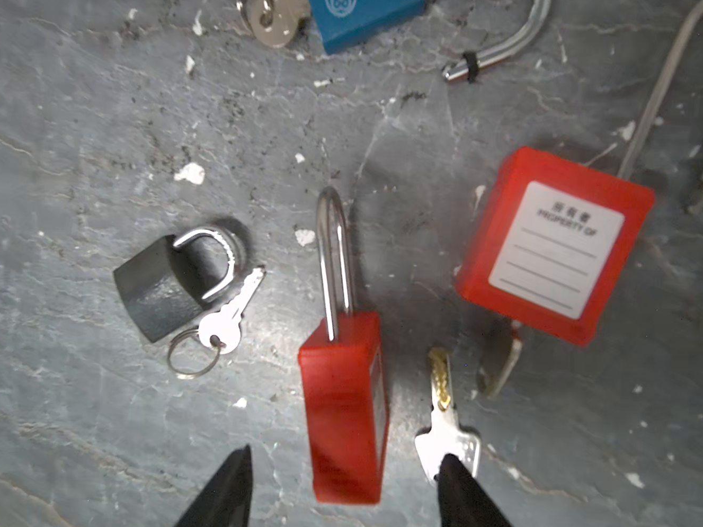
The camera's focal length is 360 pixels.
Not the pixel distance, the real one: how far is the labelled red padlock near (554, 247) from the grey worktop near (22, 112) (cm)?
Around 21.2 centimetres.
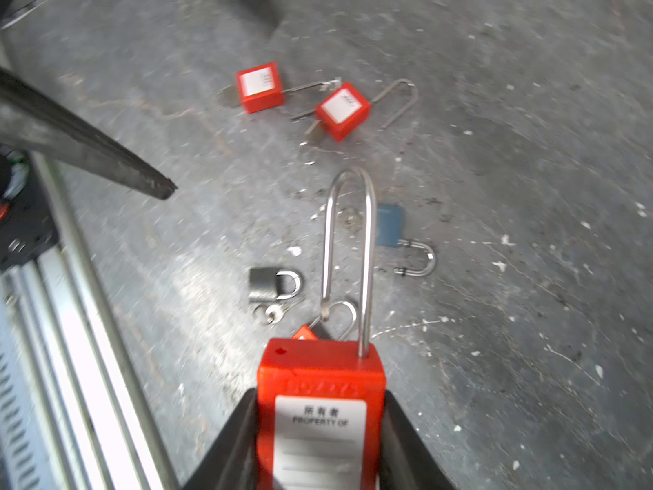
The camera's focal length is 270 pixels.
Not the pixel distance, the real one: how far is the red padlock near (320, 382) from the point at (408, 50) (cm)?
Around 35.8 centimetres.
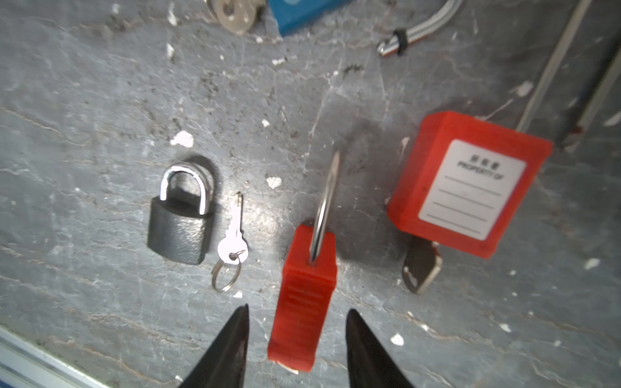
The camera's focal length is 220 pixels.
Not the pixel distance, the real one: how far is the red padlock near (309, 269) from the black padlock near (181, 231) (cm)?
Around 7.2 centimetres.
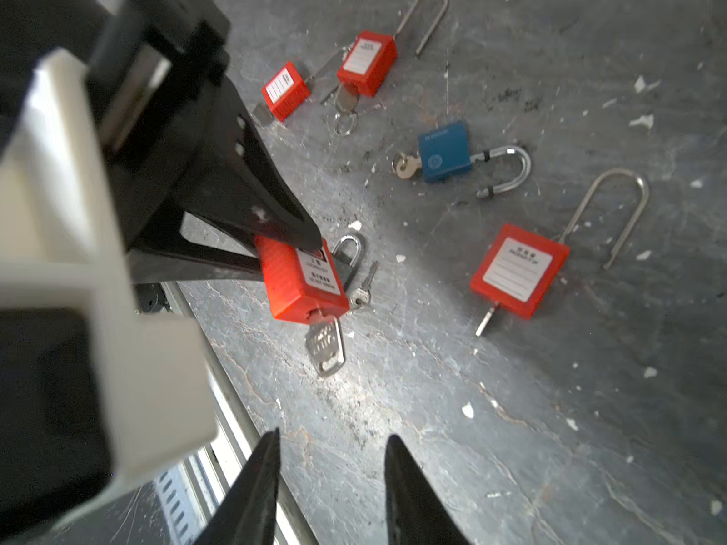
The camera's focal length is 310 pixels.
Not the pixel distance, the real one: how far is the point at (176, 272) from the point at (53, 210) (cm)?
Around 6.1 centimetres.
